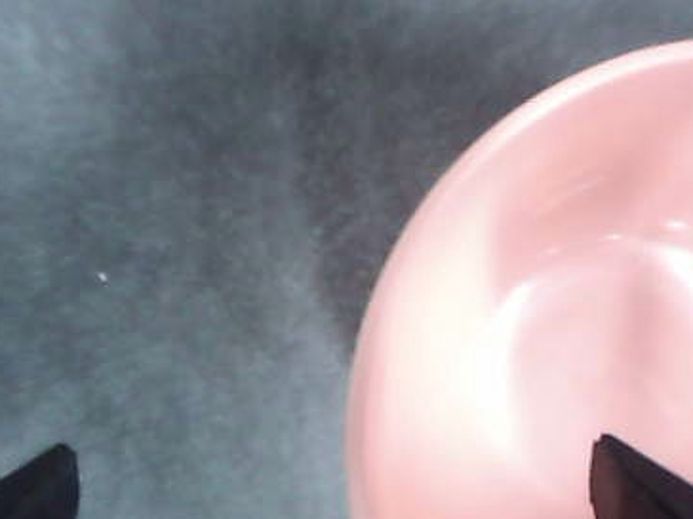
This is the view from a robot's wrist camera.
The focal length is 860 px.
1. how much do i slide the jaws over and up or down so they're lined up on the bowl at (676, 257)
To aim the arm at the bowl at (676, 257), jog it 68mm right and 9mm up.
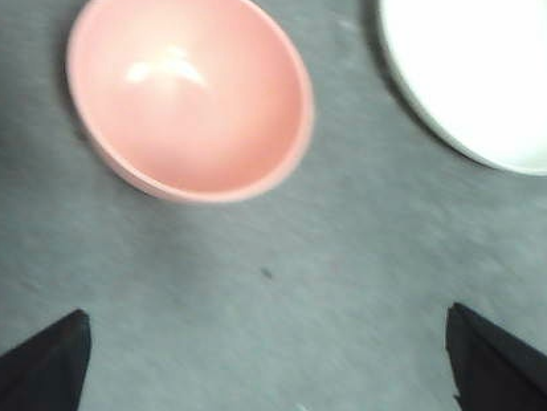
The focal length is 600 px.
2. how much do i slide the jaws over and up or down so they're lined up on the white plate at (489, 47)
To aim the arm at the white plate at (489, 47), jog it 169mm right and 3mm up.
